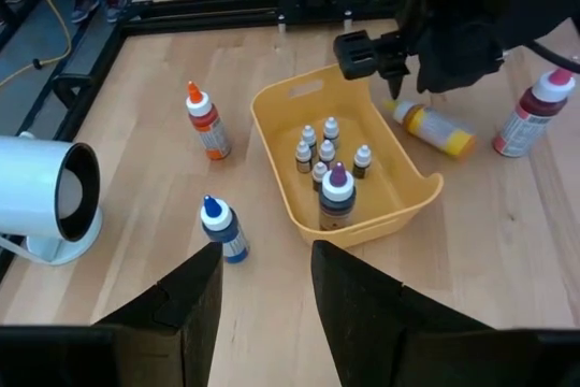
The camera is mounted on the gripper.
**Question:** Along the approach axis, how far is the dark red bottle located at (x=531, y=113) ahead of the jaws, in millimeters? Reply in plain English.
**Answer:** Looking down the gripper's axis, the fingertips are behind the dark red bottle located at (x=531, y=113) by 256 mm.

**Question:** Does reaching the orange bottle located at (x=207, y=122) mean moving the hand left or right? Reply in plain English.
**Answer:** The orange bottle located at (x=207, y=122) lies to the gripper's left.

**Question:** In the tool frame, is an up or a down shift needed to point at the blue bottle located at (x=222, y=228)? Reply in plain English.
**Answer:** To aim directly at the blue bottle located at (x=222, y=228), the end effector must shift, in its own frame, down.

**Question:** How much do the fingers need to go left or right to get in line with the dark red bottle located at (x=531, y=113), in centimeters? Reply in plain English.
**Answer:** With respect to the gripper tips, the lateral displacement of the dark red bottle located at (x=531, y=113) is 28.0 cm to the right.

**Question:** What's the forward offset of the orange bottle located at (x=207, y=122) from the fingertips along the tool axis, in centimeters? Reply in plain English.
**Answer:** In the gripper's forward direction, the gap from the tips to the orange bottle located at (x=207, y=122) measures 32.5 cm.

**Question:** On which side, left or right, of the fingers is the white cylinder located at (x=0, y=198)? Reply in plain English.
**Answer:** To reach the white cylinder located at (x=0, y=198), the hand has to go left.

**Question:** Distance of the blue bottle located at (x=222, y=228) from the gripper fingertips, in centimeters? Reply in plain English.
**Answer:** Measured from the fingertips, the blue bottle located at (x=222, y=228) is 21.8 cm away.

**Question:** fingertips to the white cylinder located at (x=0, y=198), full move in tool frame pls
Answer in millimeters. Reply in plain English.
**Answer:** Measured from the fingertips in gripper coordinates, the white cylinder located at (x=0, y=198) lies 238 mm to the left, 57 mm down and 209 mm forward.

